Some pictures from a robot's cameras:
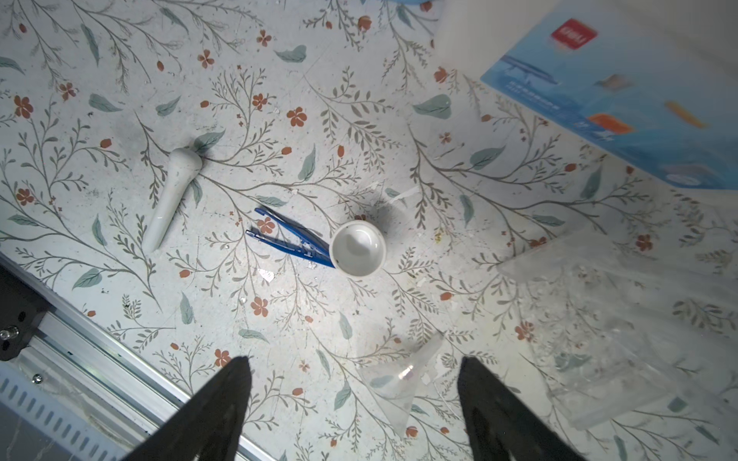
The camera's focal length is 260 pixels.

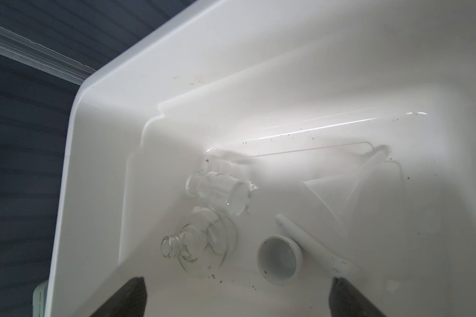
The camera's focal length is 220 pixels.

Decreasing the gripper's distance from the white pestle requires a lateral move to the right.
